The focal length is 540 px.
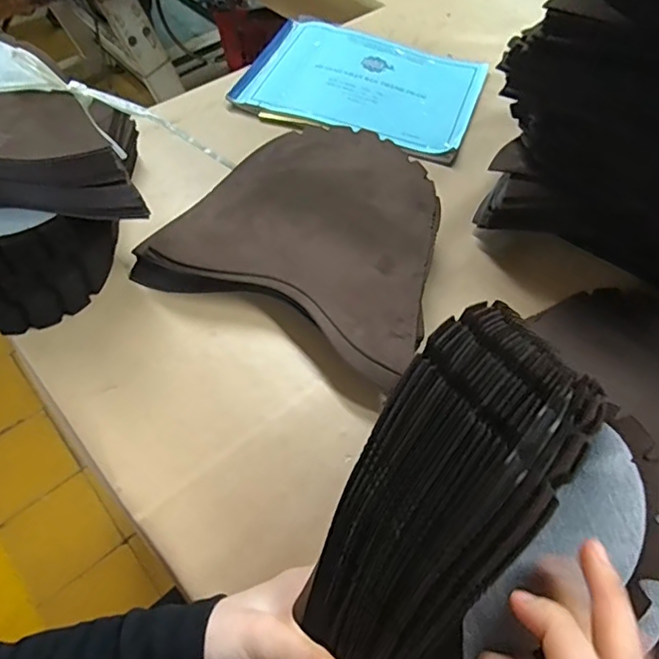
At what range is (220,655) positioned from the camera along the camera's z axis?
296 mm

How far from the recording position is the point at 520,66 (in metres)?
0.451

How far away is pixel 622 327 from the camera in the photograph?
480 mm

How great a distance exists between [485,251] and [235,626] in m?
0.422

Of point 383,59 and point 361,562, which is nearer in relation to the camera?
point 361,562

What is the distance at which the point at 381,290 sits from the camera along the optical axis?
477 mm

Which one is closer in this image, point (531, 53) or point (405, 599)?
point (405, 599)

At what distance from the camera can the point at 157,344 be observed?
0.492 m

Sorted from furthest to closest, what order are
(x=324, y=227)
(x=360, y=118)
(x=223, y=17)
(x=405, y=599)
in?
(x=223, y=17) → (x=360, y=118) → (x=324, y=227) → (x=405, y=599)

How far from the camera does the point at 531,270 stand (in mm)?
553

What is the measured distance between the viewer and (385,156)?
0.557 metres

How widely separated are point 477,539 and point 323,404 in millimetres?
225

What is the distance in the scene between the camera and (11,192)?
45.0 cm

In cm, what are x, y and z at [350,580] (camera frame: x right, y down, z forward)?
(1.1, 13.0, 28.0)

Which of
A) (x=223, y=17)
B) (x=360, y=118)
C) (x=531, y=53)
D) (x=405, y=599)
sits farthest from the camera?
(x=223, y=17)

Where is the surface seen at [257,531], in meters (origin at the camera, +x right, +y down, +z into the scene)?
(-0.053, 0.149, 0.397)

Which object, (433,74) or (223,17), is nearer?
(433,74)

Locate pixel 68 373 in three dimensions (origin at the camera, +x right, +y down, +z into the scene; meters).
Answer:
(-0.226, 0.038, 0.467)

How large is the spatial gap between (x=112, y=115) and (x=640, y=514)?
1.893 ft

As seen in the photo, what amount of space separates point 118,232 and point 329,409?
0.965 ft

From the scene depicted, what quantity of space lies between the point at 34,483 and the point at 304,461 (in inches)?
38.15

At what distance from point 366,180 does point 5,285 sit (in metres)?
0.338

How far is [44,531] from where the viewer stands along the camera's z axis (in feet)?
3.630
